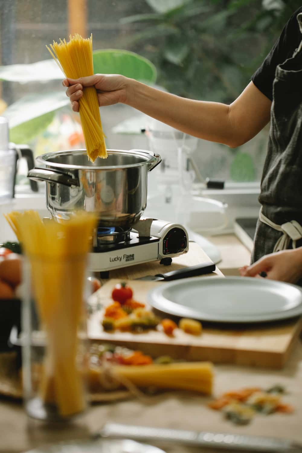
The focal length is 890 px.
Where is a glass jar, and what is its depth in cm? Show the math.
Pixel: (55, 338)
Edges: (52, 258), (55, 419)
Size in pixels = sqrt((55 - 52)^2 + (419 - 258)^2) = 161 px
Physical size: about 21.1 cm
Distance = focal length * physical size / size in pixels = 890 * 21.1 / 161 = 116.6 cm
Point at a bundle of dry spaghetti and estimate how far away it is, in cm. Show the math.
Pixel: (58, 297)
Edges: (52, 220), (67, 415)
Size in pixels = sqrt((67 - 52)^2 + (415 - 220)^2) = 196 px
Physical size: about 25.3 cm
Distance = focal length * physical size / size in pixels = 890 * 25.3 / 196 = 114.9 cm
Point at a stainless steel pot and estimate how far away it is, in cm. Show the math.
Pixel: (96, 184)
Edges: (27, 175), (146, 186)
Size in pixels = sqrt((146 - 27)^2 + (186 - 175)^2) = 120 px
Physical size: about 23.5 cm
Distance = focal length * physical size / size in pixels = 890 * 23.5 / 120 = 174.3 cm
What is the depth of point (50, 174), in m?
1.72
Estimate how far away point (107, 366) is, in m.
1.27
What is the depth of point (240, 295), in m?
1.55
